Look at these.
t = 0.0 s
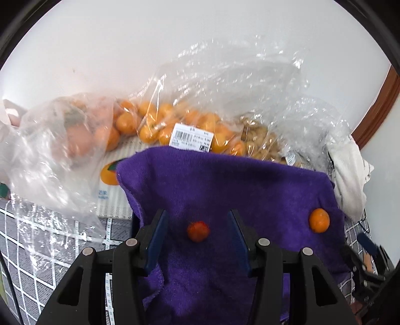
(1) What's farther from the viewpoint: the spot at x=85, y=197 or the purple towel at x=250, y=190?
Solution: purple towel at x=250, y=190
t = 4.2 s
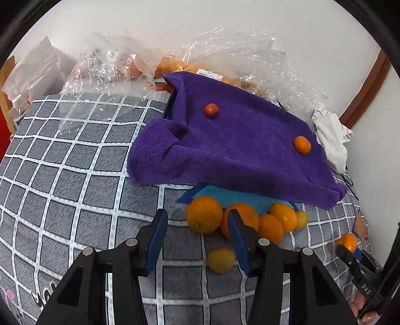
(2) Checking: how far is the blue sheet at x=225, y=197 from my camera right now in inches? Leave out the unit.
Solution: 6.6
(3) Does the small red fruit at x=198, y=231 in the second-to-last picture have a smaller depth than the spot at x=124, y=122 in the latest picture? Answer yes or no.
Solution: Yes.
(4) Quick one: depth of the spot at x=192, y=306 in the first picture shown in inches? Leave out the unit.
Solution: 4.5
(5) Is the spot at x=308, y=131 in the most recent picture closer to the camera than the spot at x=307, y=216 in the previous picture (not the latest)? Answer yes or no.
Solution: No.
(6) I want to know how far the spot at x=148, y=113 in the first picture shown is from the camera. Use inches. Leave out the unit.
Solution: 7.9
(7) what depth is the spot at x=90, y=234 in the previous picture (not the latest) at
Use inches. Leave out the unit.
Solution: 5.1
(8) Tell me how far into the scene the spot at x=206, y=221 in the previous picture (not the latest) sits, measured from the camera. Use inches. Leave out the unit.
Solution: 6.8
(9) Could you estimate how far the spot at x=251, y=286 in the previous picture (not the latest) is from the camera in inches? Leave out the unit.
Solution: 5.3
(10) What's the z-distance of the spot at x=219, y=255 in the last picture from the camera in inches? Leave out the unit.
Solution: 4.6
